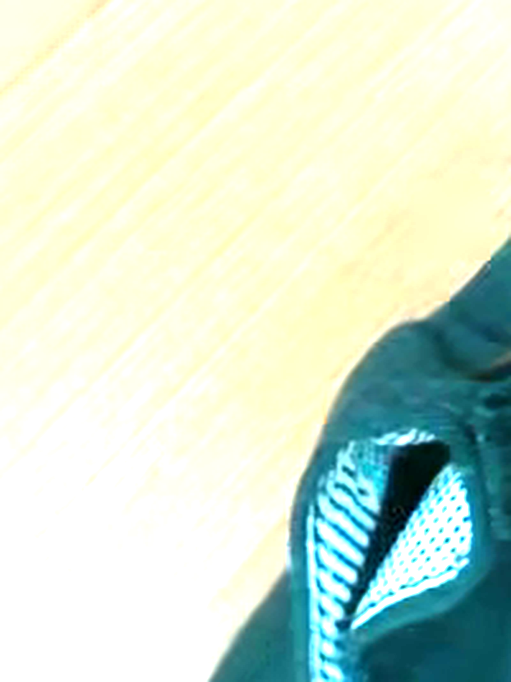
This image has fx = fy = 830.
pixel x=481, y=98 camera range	11.0 inches
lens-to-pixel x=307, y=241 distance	10.6 inches
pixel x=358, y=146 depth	11.2 inches
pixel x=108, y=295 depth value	11.1 inches
